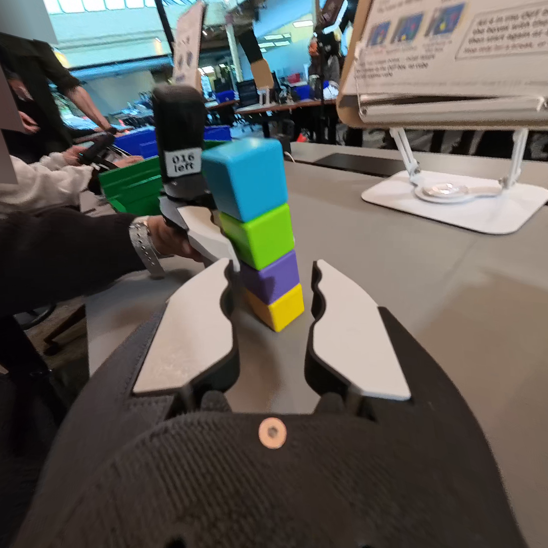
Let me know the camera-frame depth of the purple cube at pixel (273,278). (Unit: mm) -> Around 195mm.
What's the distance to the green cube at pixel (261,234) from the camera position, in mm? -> Around 166mm.
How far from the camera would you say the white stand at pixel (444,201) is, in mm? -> Around 359mm.
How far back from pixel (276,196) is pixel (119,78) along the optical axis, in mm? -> Around 4701mm.
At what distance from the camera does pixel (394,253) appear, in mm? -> Around 302mm.
